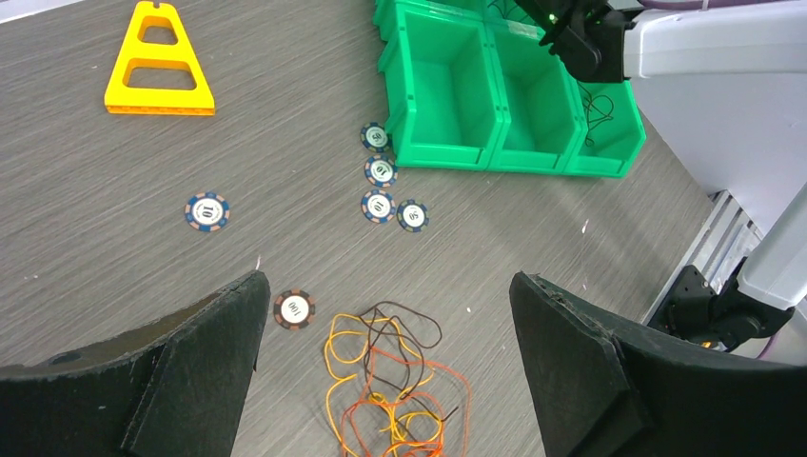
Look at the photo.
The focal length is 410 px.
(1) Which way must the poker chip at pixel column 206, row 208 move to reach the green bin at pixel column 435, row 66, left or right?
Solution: right
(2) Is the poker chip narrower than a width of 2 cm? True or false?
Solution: False
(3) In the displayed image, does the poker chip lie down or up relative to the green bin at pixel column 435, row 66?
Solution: down
